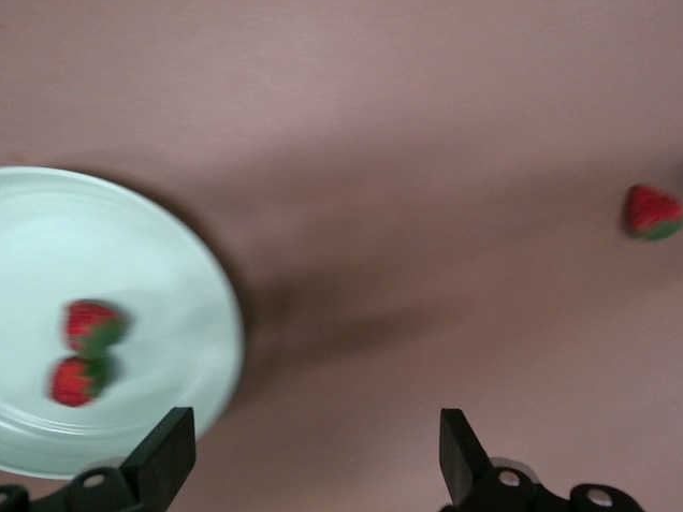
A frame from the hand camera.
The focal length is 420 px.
the pale green plate near <62, 245> further than 42cm from cam
Answer yes or no.
No.
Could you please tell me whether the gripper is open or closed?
The gripper is open, with its two jaws held well apart.
Report the point-to-point distance between pixel <113, 223> and the pale green plate near <62, 245>.
3.3cm.
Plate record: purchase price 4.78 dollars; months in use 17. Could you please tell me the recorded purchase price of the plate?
The plate's recorded purchase price is 4.78 dollars.
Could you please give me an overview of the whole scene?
A pale green plate on the left holds two red strawberries with green tops, and a third strawberry lies off the plate at the far right. The surface beneath is plain pinkish-brown with soft shadows across it. Two black gripper jaws reach in from the bottom edge.
Which sits closer to the camera, pixel <206, 271> or pixel <642, 462>, in this frame?
Pixel <206, 271>.
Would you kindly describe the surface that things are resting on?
Things are resting on a plain, smooth surface of a dusky pinkish-brown colour.
How far into the scene is pixel <113, 223>, counting from the camera?
24.2cm.
